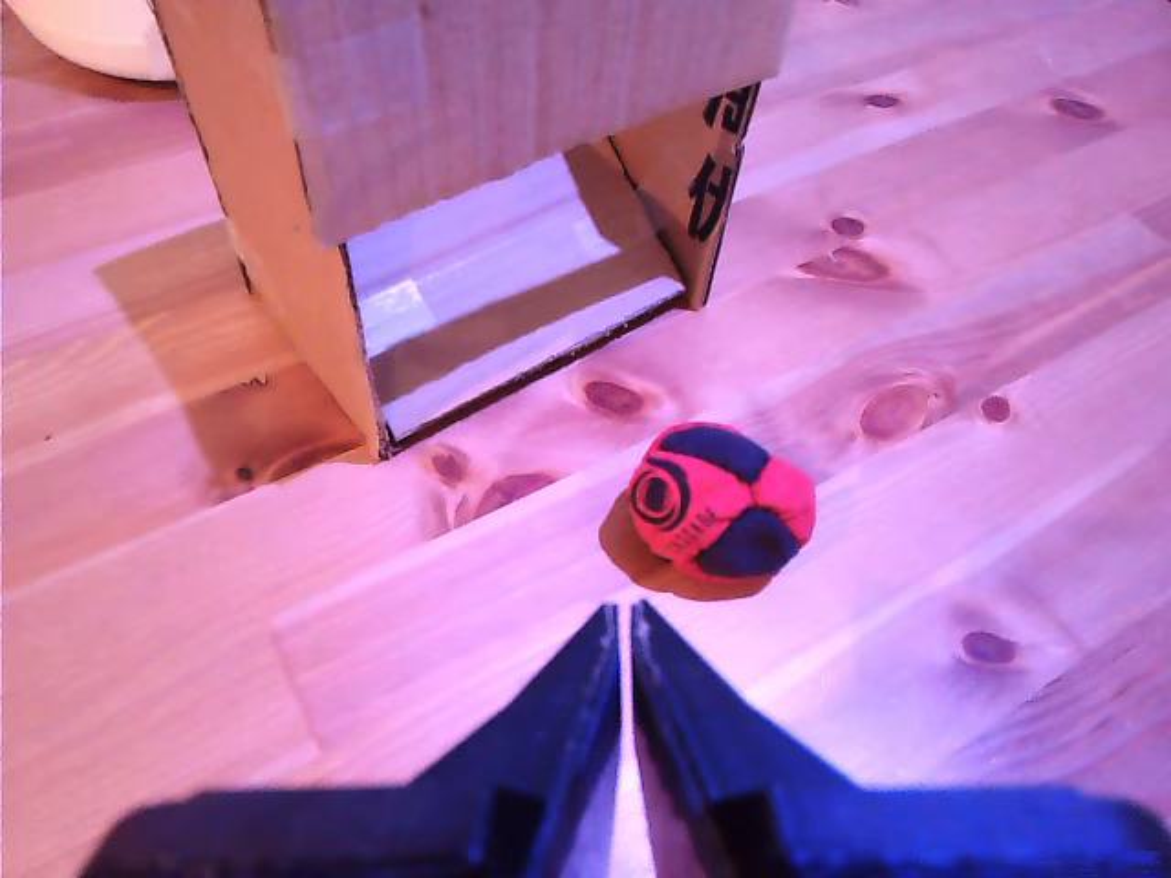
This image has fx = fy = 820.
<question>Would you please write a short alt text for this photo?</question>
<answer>A robot gripper points towards a small patterned ball on a wooden surface, with an open cardboard structure behind it.</answer>
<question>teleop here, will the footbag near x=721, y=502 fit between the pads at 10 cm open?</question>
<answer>yep</answer>
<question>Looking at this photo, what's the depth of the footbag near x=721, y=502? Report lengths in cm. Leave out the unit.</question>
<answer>24.2</answer>
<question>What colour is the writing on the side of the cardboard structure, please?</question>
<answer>The writing is black.</answer>
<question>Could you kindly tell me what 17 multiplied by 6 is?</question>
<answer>17 multiplied by 6 is 102.</answer>
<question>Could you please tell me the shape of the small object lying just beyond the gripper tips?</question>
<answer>It is roughly round, like a slightly squashed ball.</answer>
